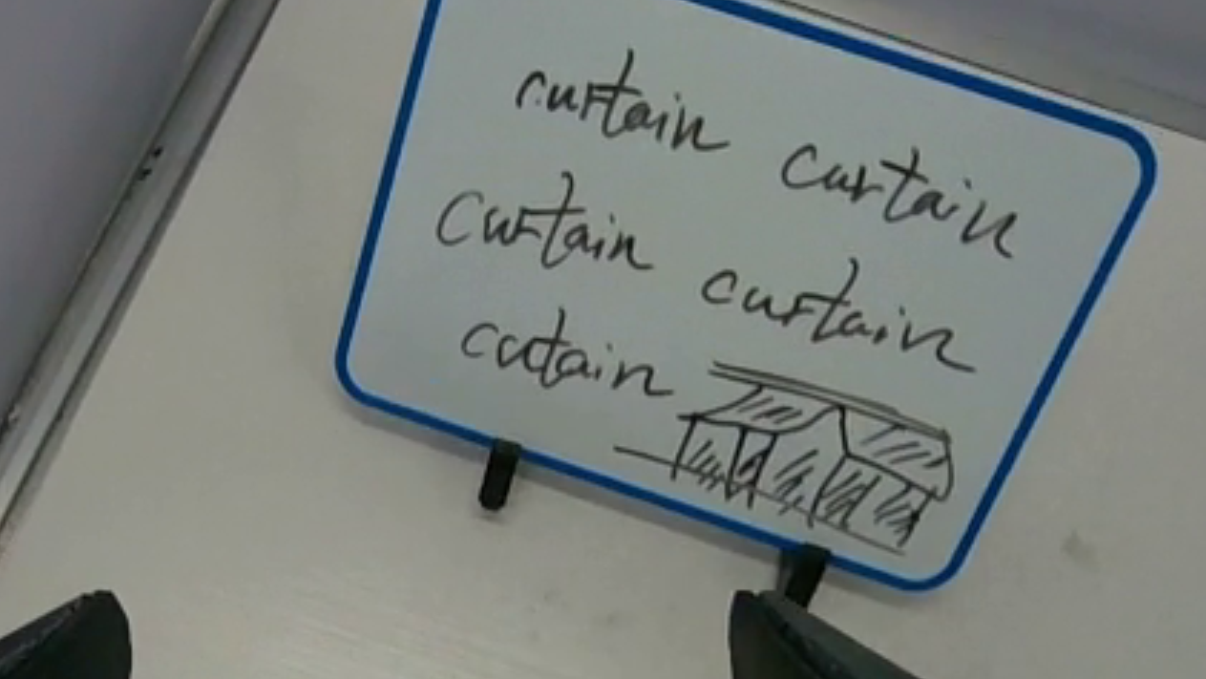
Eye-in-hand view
Measured from the camera, the whiteboard near column 766, row 267 is 19 inches away.
Measured across, the whiteboard near column 766, row 267 comes to 8 inches.
Based on the photo, the length of the whiteboard near column 766, row 267 is estimated at 12 inches.
